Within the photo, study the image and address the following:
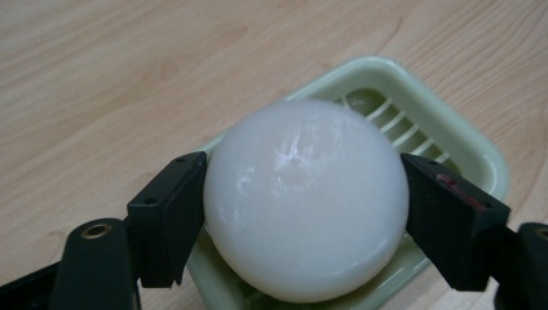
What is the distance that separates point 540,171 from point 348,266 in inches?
5.41

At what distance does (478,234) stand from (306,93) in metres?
0.085

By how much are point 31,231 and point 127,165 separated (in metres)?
0.052

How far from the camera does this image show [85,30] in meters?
0.192

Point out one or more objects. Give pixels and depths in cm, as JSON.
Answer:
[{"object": "white ball", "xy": [308, 199], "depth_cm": 6.6}, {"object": "green tray", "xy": [472, 151], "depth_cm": 11.1}]

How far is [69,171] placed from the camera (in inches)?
5.80

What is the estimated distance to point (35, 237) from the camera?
13.4 centimetres

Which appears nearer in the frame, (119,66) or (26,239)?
(26,239)

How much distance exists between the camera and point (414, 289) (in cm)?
11.8

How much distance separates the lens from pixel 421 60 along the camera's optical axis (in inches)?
6.67

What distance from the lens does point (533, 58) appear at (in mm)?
166

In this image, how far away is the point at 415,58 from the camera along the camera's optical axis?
17.0cm

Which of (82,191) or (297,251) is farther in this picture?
(82,191)

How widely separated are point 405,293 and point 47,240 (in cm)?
16.5

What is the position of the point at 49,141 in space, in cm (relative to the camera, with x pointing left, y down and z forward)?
(12.6, -0.8, 15.6)

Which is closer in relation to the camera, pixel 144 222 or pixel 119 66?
pixel 144 222

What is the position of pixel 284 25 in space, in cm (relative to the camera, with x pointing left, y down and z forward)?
(-0.7, -8.7, 18.6)

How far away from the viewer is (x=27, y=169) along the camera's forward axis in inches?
5.86
